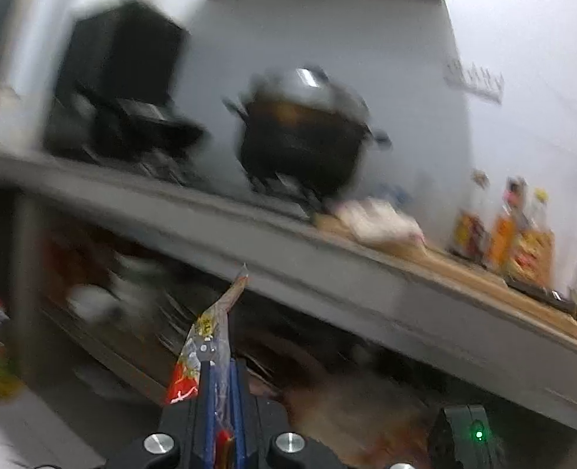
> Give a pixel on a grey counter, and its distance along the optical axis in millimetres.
(274, 255), 500 millimeters
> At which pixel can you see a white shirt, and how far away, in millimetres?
I can't spot any white shirt.
